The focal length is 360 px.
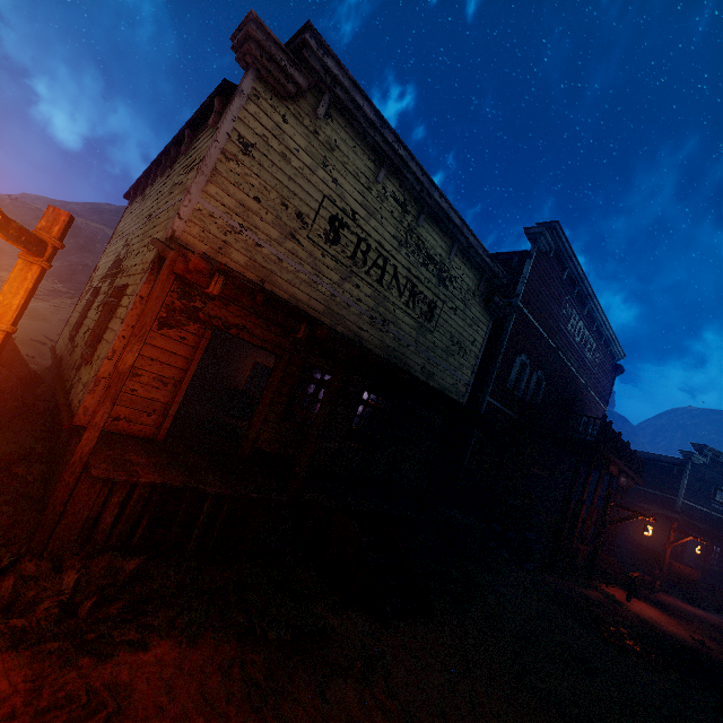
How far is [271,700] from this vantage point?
3266 mm

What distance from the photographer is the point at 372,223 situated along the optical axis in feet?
28.4

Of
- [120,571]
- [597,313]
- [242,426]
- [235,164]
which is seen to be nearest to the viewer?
[120,571]

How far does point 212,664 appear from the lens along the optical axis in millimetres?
3396

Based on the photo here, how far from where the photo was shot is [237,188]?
651 cm

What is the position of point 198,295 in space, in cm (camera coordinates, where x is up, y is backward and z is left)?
(115, -632, 285)

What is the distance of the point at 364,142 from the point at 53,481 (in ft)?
27.9

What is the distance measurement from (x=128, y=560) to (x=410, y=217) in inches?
354

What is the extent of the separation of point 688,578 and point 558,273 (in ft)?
52.8

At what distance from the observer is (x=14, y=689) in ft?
8.35

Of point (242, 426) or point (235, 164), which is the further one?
point (242, 426)

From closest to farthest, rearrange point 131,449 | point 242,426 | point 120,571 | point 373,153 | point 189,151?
point 120,571 → point 131,449 → point 189,151 → point 373,153 → point 242,426

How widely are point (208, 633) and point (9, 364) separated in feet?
25.1

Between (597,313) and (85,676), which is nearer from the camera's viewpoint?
(85,676)

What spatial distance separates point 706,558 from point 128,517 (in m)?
30.1

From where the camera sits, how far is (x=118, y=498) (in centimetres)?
427

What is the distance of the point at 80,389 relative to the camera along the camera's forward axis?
243 inches

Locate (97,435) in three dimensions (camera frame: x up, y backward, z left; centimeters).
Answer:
(-84, -408, 298)

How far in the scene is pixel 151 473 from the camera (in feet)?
15.1

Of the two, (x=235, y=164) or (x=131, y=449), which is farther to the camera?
(x=235, y=164)

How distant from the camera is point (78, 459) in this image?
157 inches

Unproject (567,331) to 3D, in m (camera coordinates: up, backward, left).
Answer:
(1.50, -18.12, -10.34)

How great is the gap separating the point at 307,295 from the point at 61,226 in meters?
4.82
